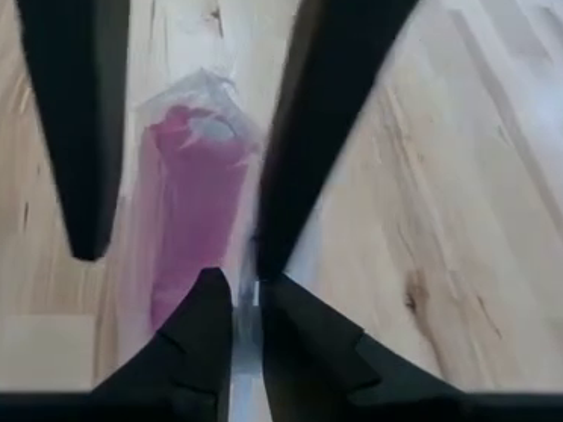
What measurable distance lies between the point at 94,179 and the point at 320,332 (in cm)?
4.2

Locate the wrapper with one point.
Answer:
(209, 94)

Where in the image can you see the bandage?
[188,215]

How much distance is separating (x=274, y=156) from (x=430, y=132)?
1.092ft

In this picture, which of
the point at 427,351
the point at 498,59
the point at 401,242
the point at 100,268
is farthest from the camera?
the point at 498,59

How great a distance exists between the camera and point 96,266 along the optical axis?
254 mm

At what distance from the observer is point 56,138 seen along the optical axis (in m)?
0.072

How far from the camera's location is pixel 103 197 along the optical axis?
7.6 cm

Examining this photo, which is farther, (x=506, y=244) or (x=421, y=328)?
(x=506, y=244)

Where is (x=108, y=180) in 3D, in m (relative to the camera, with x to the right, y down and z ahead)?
(-0.028, -0.005, 0.076)

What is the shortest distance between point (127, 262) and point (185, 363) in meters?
0.210

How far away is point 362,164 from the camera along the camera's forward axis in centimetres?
35.3

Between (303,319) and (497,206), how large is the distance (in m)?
0.323

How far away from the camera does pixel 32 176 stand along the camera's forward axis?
0.885 feet

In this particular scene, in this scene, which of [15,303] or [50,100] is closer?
[50,100]

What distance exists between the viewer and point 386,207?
34.0 cm

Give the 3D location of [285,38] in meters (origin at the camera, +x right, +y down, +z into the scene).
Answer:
(0.002, -0.138, 0.403)

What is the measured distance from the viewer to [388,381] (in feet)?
0.208

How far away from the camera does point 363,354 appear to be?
7.1cm
